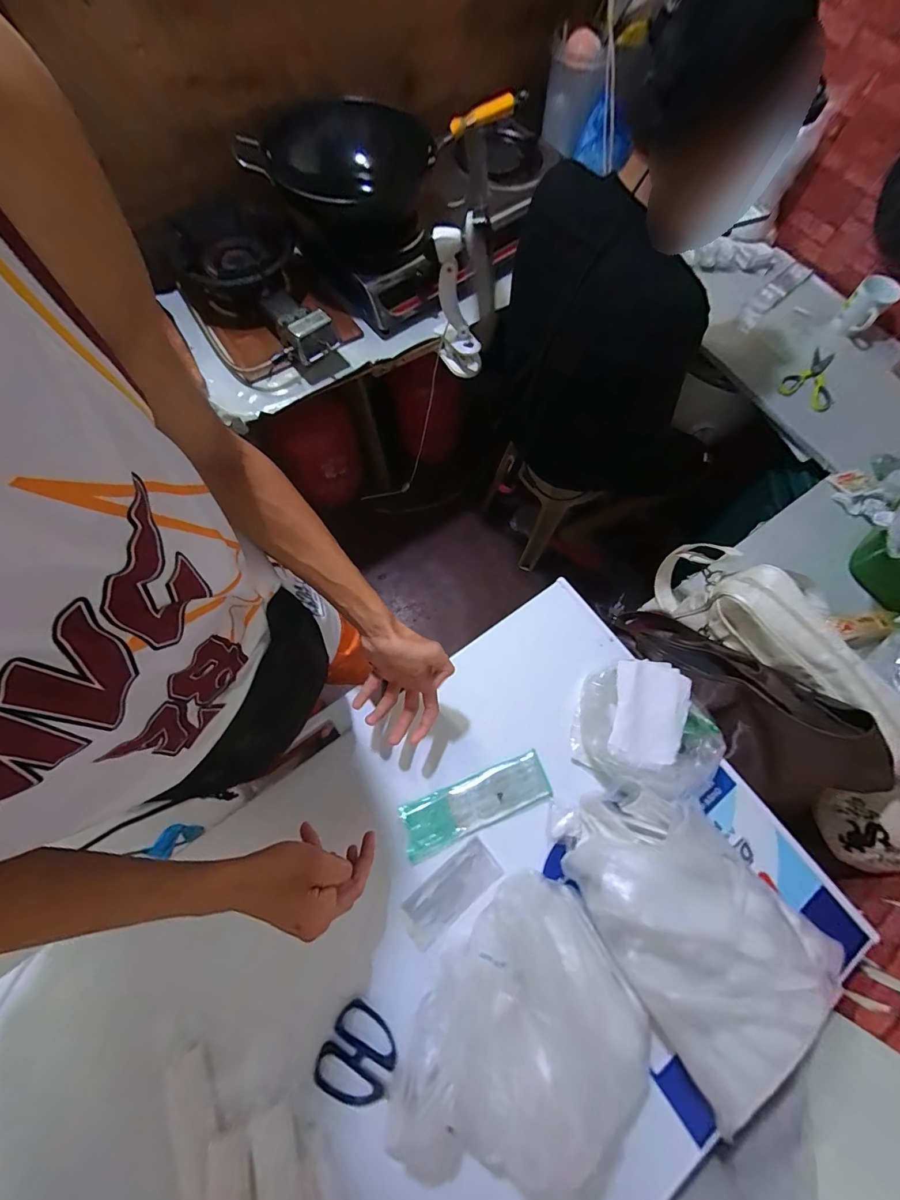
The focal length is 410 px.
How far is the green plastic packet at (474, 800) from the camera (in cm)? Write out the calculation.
Endpoints: (405, 836), (546, 775)
Actual span ≈ 19.8 cm
Span in pixels = √((546 - 405)² + (836 - 775)²) = 154 px
Distance = focal length · actual span / span in pixels = 410 · 19.8 / 154 = 52.7 cm
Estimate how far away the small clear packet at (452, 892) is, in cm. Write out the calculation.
Endpoints: (408, 932), (490, 852)
Actual span ≈ 13.9 cm
Span in pixels = √((490 - 408)² + (932 - 852)²) = 115 px
Distance = focal length · actual span / span in pixels = 410 · 13.9 / 115 = 49.6 cm
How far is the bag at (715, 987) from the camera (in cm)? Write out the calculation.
Endpoints: (586, 797), (770, 1099)
Actual span ≈ 38.9 cm
Span in pixels = √((770 - 586)² + (1099 - 797)²) = 354 px
Distance = focal length · actual span / span in pixels = 410 · 38.9 / 354 = 45.1 cm
